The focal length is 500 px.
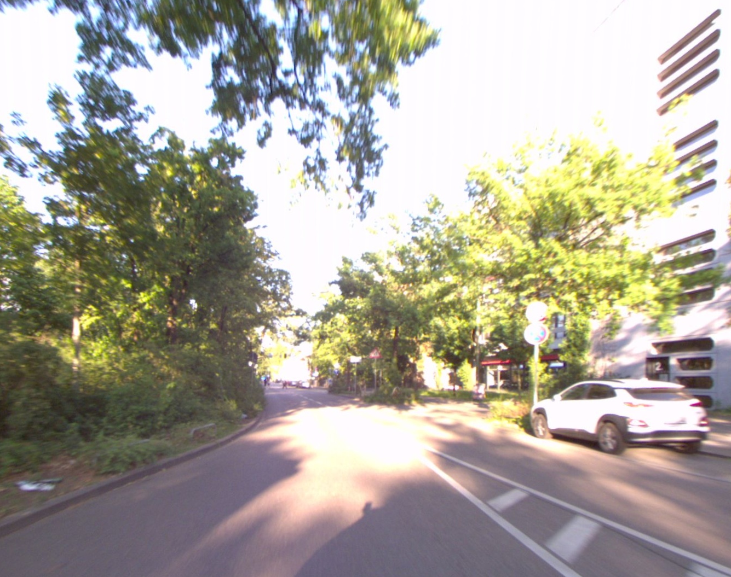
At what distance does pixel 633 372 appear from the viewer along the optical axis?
82.2 ft

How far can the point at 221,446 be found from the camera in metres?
10.9

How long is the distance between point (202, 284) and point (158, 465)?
870 cm

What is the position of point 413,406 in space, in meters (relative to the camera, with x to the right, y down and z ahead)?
(2.44, 6.51, 27.12)

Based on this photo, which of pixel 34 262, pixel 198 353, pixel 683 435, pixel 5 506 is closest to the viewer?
pixel 5 506

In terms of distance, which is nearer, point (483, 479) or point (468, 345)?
point (483, 479)

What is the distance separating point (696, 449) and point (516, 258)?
6180mm

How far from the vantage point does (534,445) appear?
1254cm

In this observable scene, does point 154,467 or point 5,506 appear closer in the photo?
point 5,506

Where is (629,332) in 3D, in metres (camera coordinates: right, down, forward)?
(12.15, 2.36, 25.75)

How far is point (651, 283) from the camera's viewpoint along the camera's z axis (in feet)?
51.1

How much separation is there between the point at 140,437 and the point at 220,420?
5184 mm

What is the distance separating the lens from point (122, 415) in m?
9.40

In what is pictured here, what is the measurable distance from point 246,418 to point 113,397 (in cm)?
836

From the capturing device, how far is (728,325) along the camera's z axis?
20.9 meters

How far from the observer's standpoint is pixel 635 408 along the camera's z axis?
34.5 feet

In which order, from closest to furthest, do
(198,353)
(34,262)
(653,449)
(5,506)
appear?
(5,506)
(34,262)
(653,449)
(198,353)

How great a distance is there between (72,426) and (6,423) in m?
2.11

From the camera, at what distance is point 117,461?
22.4 feet

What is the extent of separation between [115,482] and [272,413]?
15.7 meters

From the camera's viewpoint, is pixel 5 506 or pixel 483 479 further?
pixel 483 479

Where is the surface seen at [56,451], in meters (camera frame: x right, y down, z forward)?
(-5.05, 2.60, 7.14)

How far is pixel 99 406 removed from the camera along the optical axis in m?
9.18
